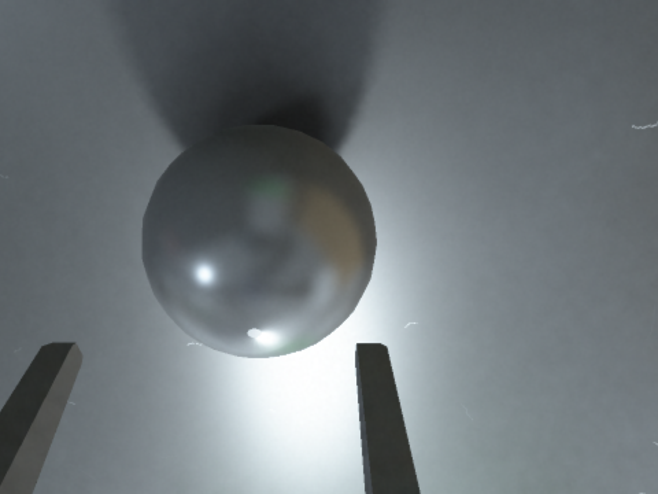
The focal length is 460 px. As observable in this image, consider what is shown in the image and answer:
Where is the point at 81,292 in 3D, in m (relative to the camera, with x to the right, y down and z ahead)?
(-0.105, 0.020, 0.193)

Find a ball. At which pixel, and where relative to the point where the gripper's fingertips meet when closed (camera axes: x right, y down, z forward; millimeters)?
(258, 240), offset (9, -24, 2)

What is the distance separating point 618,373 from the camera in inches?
10.10

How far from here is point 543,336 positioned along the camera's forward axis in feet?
0.76

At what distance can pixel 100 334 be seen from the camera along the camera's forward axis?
0.696 feet

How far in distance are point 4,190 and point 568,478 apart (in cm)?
39.4

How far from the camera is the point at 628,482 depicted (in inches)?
14.13

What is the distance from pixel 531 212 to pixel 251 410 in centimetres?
18.3

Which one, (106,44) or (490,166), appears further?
(490,166)

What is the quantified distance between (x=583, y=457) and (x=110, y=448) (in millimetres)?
314

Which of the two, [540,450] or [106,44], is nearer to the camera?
[106,44]

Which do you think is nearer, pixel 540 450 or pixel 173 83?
pixel 173 83

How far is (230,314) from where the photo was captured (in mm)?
107

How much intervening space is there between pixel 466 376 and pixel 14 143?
8.99 inches

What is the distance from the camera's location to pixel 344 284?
0.12 m

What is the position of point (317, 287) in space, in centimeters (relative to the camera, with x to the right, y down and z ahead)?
(-0.3, 1.0, 10.9)

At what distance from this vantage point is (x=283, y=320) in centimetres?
11.0

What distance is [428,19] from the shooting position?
0.13 metres
